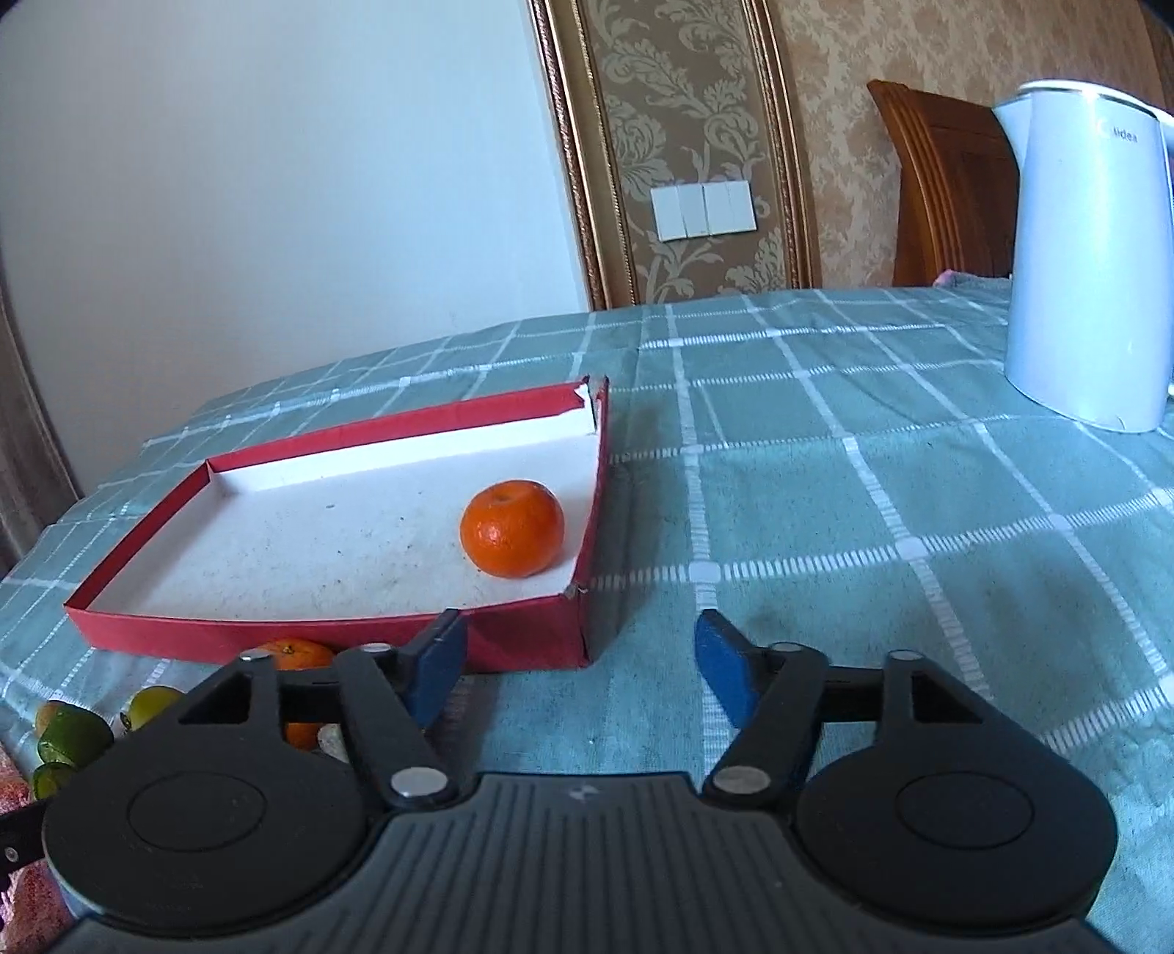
Q1. If the camera rolled a full turn around its lens axis, which side of the image would the headboard located at <947, 184> be on, right or left?
A1. right

Q2. If this picture were projected onto a screen, which side would the woven checked cloth located at <844, 514> be on for the audience in front: left or right?
A2. right

Q3. Suppose the headboard located at <947, 184> gets bumped rightward in the photo. Does that move it toward the centre?
A3. no

